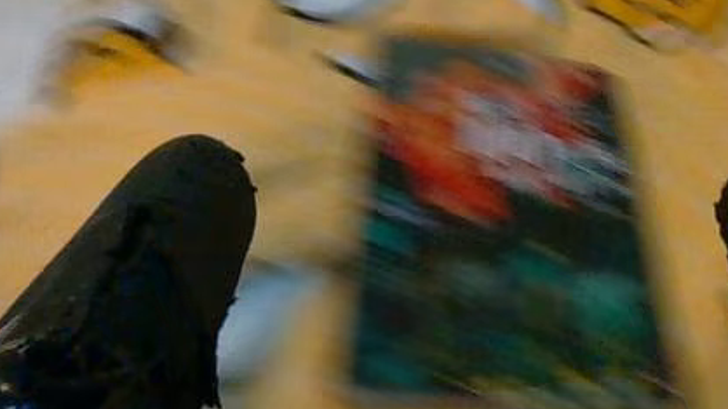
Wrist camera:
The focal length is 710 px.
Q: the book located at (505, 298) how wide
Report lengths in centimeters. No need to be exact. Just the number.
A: 12
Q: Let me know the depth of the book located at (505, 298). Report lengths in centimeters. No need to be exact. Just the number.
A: 29
